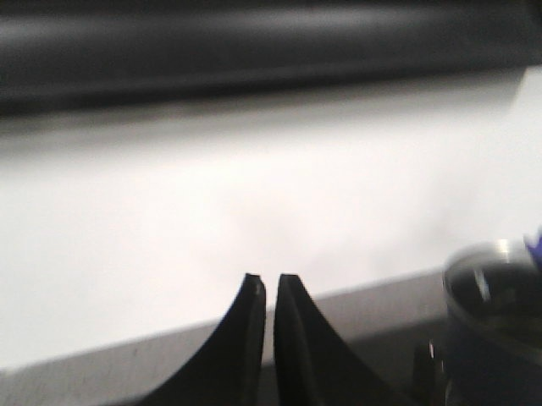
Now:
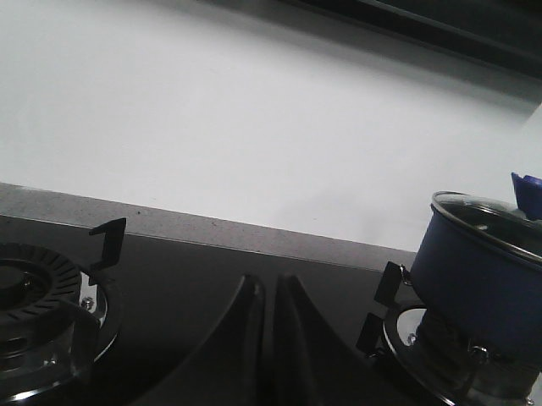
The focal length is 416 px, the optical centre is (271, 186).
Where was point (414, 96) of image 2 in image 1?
[384, 125]
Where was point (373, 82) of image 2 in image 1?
[337, 128]
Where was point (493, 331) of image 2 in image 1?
out of view
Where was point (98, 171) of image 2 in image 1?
[79, 324]
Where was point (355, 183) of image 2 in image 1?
[352, 232]
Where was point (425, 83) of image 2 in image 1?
[392, 108]
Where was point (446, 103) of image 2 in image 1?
[421, 119]
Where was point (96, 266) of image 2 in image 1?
out of view
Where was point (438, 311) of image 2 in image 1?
out of view
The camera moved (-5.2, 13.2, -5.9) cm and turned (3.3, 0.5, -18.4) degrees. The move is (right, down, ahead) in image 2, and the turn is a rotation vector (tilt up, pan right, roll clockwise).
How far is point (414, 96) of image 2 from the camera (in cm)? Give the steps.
Same point in image 1: (384, 125)
Lens distortion: small
Corrected for the turn = (384, 125) rotated by (-3.3, -0.5, 18.4) degrees = (389, 187)
Parallax in y = 187 − 96 = 91 px
Pixels from centre = 187 − 186 = 1 px
Depth = (focal length × move down − pixels from centre × move ahead) / parallax = (416 × 13.2 − 1 × (-5.9)) / 91 = (5491.2 − (-5.9)) / 91 = 5497.1 / 91 = 60.4 cm
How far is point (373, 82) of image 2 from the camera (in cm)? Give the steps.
Same point in image 1: (337, 128)
Lens distortion: small
Corrected for the turn = (337, 128) rotated by (-3.3, -0.5, 18.4) degrees = (344, 175)
Parallax in y = 175 − 82 = 93 px
Pixels from centre = 175 − 186 = -11 px
Depth = (focal length × move down − pixels from centre × move ahead) / parallax = (416 × 13.2 − (-11) × (-5.9)) / 93 = (5491.2 − 64.9) / 93 = 5426.3 / 93 = 58.3 cm
